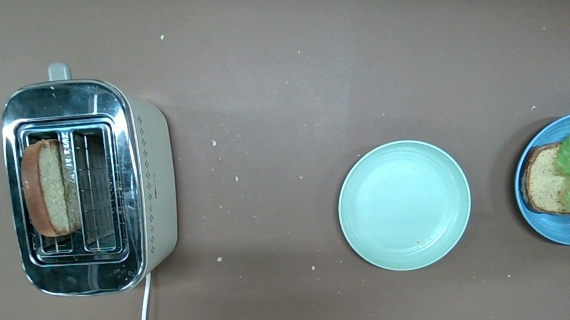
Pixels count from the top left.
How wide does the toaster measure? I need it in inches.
8.1 in.
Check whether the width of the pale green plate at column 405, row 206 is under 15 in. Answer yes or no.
Yes.
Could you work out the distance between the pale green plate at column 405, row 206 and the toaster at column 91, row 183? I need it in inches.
17.8 in.
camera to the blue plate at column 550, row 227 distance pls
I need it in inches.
23.1 in.
